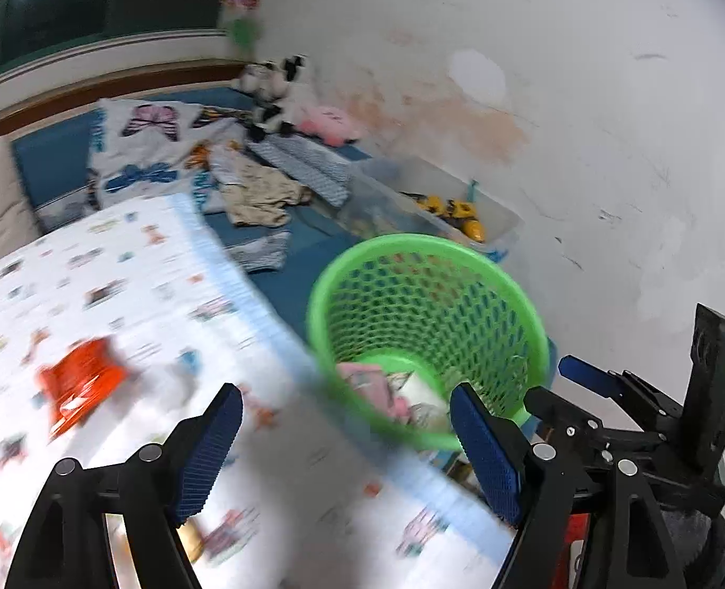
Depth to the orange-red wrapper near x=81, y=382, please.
roughly 0.17 m
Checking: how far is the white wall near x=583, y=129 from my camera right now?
roughly 0.61 m
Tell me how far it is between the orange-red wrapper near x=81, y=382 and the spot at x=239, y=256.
roughly 0.68 m
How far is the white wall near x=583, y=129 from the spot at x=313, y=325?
roughly 0.83 m
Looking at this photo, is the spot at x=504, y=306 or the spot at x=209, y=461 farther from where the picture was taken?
the spot at x=504, y=306
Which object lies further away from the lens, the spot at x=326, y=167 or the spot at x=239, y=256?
the spot at x=326, y=167
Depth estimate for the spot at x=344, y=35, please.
roughly 0.93 m
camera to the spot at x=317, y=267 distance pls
roughly 0.86 m
